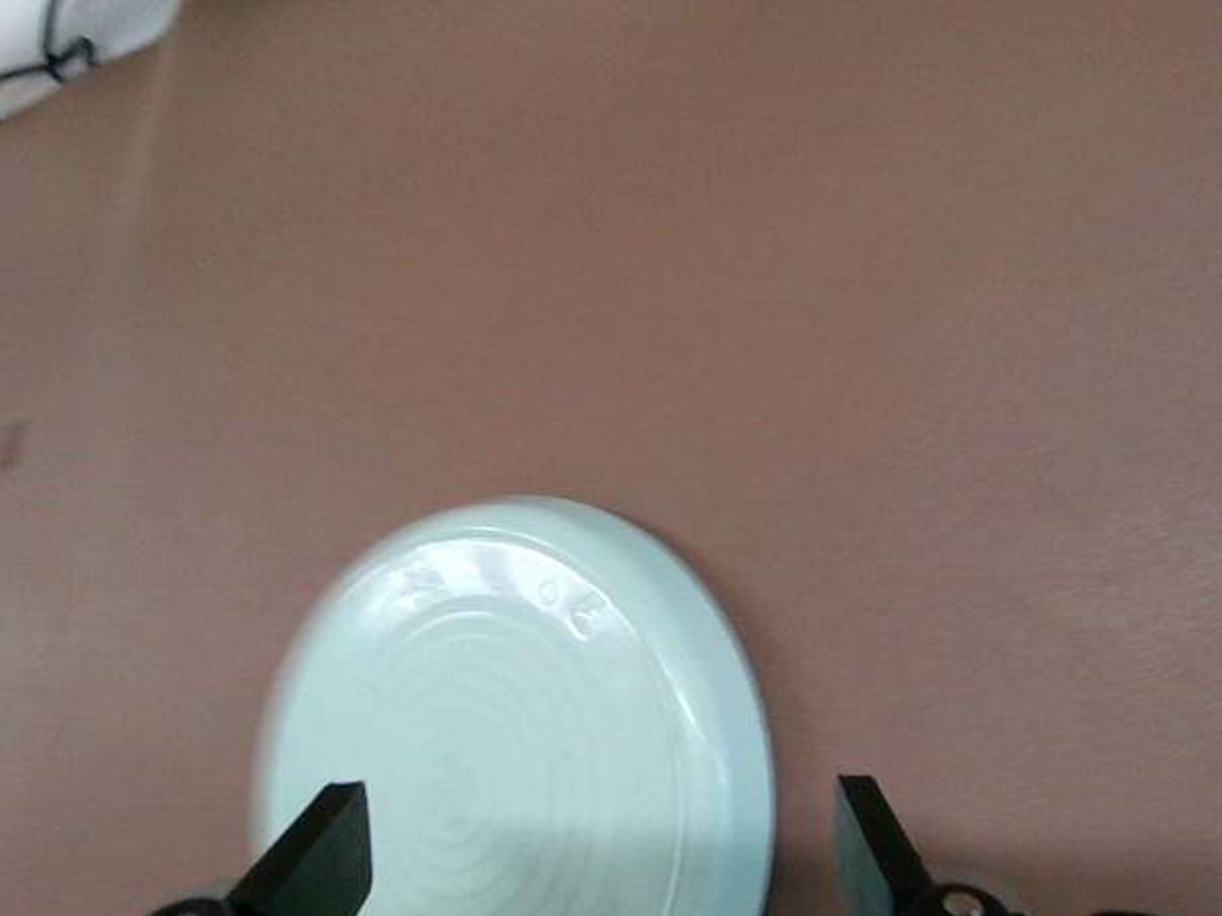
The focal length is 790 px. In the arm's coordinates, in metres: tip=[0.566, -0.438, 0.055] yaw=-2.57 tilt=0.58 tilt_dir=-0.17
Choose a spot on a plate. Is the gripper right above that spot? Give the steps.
Plate: at (529, 679)
Where the gripper would land: (692, 778)
Offset right in the picture ≈ -0.050 m
Offset up in the picture ≈ 0.027 m
Picture right, in the arm's axes = (cos(yaw), sin(yaw)) = (cos(-2.57), sin(-2.57)) = (-0.841, -0.541)
Picture up, in the arm's axes = (-sin(yaw), cos(yaw)) = (0.541, -0.841)
Move = offset right × picture right + offset up × picture up = -0.050 × (-0.841, -0.541) + 0.027 × (0.541, -0.841) = (0.057, 0.004) m
Goal = tip + move = (0.566, -0.438) + (0.057, 0.004) = (0.623, -0.434) m
Distance to move = √(0.057² + 0.004²) = 0.057 m
Lined up (within 0.02 m)? 0.057 ≥ 0.02, so no
